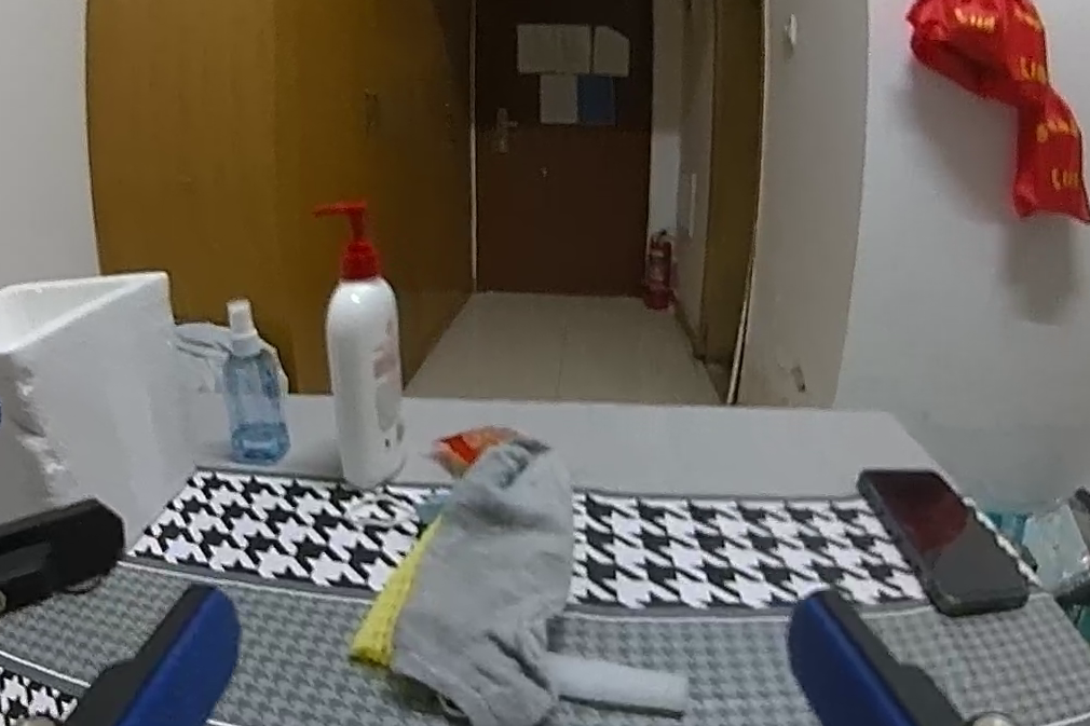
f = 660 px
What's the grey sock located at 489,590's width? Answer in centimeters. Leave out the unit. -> 7.5
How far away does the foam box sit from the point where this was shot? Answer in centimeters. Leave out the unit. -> 32.9
